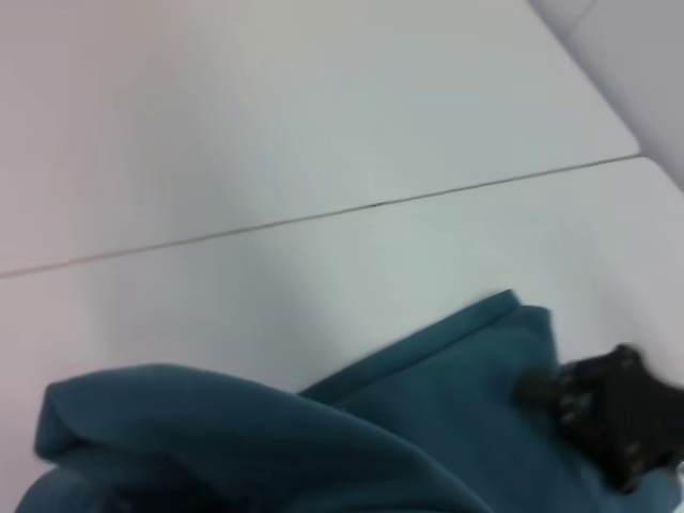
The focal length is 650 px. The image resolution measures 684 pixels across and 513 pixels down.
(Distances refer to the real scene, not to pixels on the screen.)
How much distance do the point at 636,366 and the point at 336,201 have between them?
24.8 centimetres

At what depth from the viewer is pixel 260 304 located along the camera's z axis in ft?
1.441

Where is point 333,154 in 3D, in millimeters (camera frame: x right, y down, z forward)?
(-1, -90, 555)

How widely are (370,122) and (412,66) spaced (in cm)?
12.5

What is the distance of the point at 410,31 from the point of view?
2.386 feet

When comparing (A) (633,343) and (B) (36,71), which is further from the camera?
(A) (633,343)

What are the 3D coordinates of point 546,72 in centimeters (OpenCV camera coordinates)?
(26.4, -23.5, 82.0)

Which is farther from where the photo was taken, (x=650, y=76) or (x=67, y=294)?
(x=650, y=76)

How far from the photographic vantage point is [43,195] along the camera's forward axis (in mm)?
412

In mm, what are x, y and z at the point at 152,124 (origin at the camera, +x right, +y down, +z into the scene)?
(-135, -100, 484)

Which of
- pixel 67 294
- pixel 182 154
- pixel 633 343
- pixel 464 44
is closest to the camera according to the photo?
pixel 67 294

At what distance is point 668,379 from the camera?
58.6 cm

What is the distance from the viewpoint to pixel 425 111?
0.653 meters

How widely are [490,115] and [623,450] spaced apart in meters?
0.398

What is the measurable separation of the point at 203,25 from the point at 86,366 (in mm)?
337

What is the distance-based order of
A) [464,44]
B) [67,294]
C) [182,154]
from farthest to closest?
[464,44] > [182,154] > [67,294]

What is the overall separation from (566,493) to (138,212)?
1.150ft

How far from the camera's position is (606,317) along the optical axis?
59.6 centimetres

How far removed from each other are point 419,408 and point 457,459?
4.0 cm

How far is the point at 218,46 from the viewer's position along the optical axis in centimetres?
56.6

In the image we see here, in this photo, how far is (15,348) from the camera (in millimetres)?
354

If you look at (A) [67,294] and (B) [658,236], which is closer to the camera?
(A) [67,294]

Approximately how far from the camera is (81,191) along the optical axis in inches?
16.77
